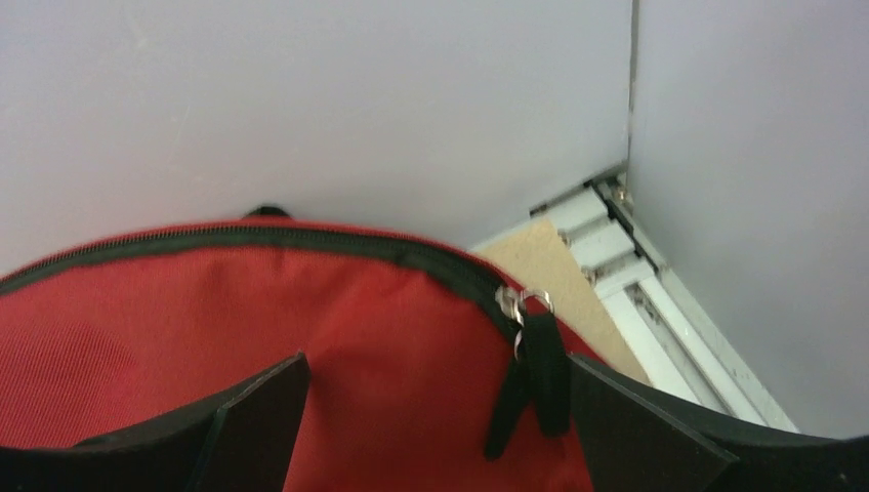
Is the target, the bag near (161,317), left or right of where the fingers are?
I'd say left.
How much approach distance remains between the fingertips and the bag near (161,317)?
Looks like 0.4 in.
